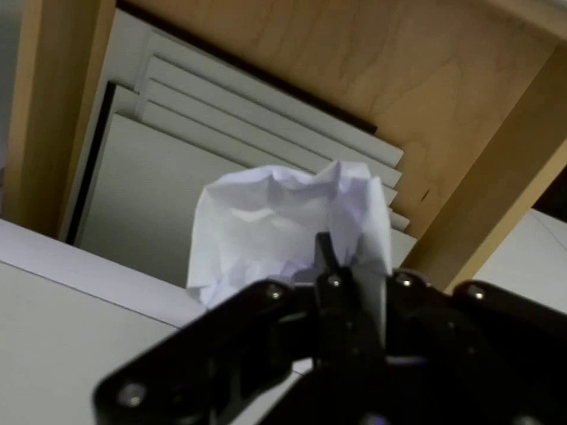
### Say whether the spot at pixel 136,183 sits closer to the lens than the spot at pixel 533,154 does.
No

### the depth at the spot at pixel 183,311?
11.6 in

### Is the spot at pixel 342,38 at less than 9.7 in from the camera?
No

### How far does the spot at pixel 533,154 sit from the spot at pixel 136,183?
12.4 in

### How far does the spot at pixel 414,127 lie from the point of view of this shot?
14.7 in

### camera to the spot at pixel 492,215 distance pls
13.1 in

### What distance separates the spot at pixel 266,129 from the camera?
14.3 in

